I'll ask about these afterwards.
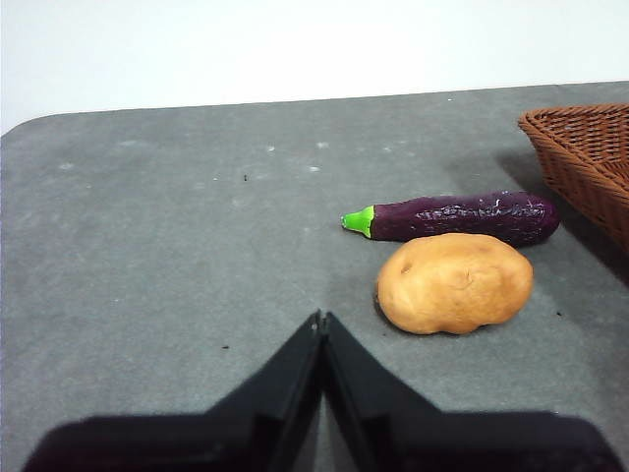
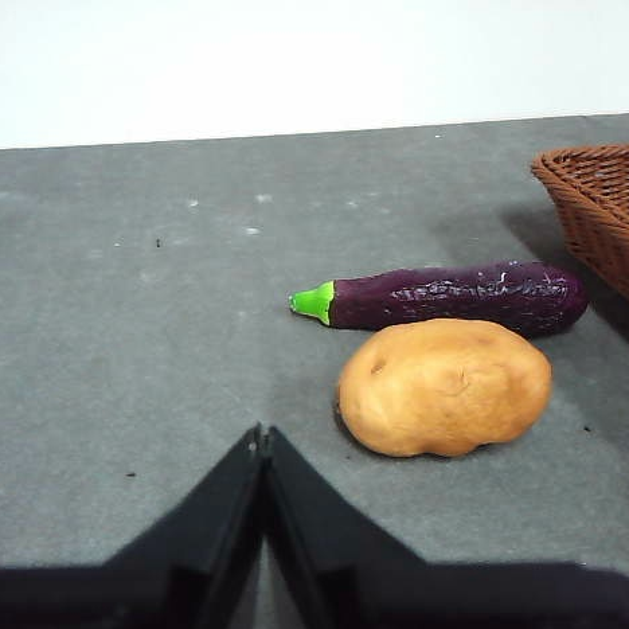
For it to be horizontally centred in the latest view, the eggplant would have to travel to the left.
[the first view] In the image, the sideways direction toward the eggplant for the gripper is right.
